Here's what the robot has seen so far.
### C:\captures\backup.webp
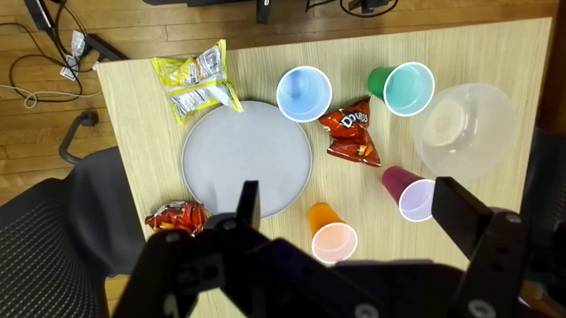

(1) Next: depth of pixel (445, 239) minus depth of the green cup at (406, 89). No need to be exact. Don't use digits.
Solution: eight inches
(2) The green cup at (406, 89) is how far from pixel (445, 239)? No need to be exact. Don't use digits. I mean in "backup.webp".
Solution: seventeen inches
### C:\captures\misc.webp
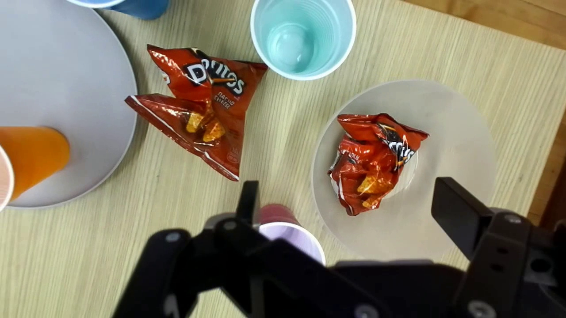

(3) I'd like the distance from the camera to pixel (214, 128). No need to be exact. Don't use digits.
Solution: thirteen inches
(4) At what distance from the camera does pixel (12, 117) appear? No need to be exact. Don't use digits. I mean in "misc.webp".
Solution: fifteen inches
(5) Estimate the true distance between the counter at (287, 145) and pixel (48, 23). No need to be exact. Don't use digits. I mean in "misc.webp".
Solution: twelve inches
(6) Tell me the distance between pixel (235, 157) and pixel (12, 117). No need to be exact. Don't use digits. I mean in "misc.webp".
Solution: eleven inches
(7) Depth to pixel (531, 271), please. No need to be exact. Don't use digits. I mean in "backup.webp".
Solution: five inches
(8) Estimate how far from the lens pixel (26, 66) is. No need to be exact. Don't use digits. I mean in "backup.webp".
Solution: forty-nine inches
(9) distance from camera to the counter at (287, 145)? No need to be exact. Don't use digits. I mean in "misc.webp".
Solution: sixteen inches
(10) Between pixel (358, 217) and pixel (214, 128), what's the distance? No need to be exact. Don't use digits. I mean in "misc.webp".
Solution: nine inches
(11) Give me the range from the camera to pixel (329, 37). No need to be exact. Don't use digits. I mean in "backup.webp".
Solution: fifty-four inches
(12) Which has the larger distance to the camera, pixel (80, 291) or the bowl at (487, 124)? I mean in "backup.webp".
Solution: pixel (80, 291)
